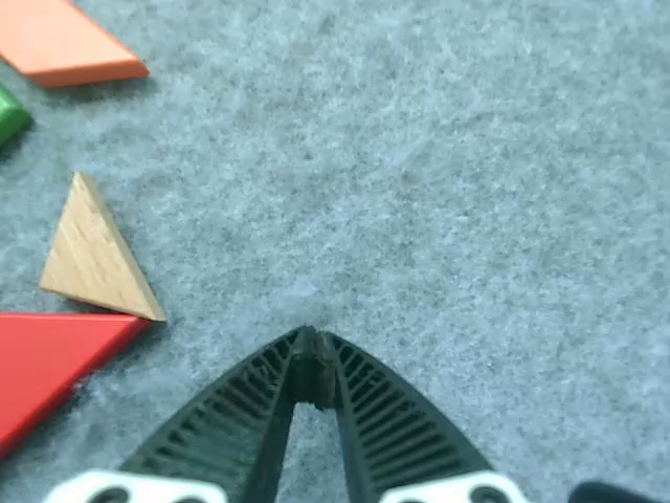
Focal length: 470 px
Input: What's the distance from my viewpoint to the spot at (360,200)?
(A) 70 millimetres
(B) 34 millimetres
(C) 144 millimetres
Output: (C)
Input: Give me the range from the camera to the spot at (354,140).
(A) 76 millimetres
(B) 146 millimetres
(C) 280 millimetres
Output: (B)
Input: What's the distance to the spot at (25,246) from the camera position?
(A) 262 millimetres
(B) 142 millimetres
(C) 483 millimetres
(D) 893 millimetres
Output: (B)
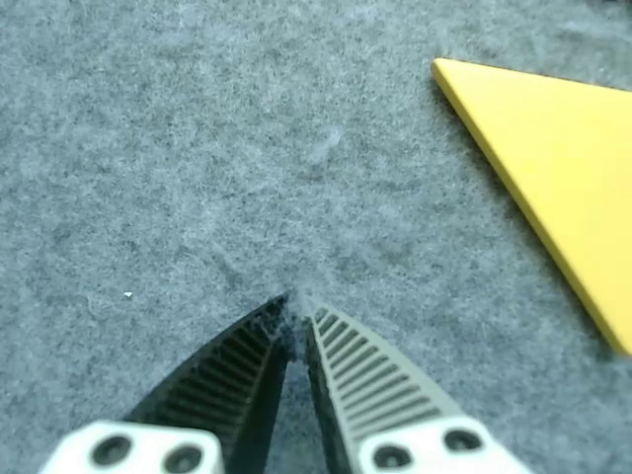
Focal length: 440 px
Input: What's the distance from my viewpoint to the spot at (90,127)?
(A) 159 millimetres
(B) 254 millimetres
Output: (A)
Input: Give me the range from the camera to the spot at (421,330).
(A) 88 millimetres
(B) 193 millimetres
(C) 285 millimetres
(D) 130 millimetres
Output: (D)
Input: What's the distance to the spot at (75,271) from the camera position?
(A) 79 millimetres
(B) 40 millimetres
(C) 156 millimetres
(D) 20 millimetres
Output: (C)
